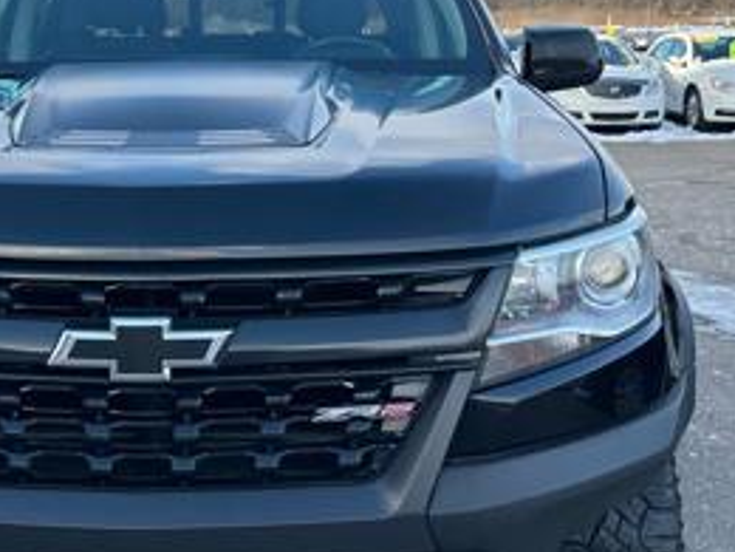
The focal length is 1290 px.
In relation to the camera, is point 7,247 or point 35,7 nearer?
point 7,247

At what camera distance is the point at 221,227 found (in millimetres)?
2054

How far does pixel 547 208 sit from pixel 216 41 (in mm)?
1473

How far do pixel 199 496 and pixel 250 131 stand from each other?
0.77m

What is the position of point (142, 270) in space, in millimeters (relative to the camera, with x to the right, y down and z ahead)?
(-357, -9, 2033)

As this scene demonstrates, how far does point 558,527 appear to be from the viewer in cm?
220

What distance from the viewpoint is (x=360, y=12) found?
11.8ft

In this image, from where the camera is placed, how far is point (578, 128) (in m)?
2.77

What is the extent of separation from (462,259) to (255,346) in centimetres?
37

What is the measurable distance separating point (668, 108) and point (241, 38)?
18505 mm

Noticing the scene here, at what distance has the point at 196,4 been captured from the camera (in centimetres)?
356

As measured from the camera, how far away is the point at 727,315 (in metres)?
6.68

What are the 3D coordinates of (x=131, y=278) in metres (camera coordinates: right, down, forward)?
(-0.37, 0.00, 2.03)

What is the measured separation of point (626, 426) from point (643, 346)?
141 millimetres

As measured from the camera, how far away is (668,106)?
69.2 ft

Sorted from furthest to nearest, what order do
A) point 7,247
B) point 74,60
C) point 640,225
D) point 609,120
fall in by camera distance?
point 609,120 → point 74,60 → point 640,225 → point 7,247

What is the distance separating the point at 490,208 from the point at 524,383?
0.96 feet

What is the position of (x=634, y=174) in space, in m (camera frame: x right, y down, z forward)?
(2.67, -1.04, 13.45)

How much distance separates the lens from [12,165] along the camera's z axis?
7.29 ft

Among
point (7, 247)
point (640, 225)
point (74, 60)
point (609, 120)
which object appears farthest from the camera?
point (609, 120)

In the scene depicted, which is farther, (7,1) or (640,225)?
(7,1)

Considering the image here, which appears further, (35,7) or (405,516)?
(35,7)

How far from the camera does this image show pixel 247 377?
2.06 m
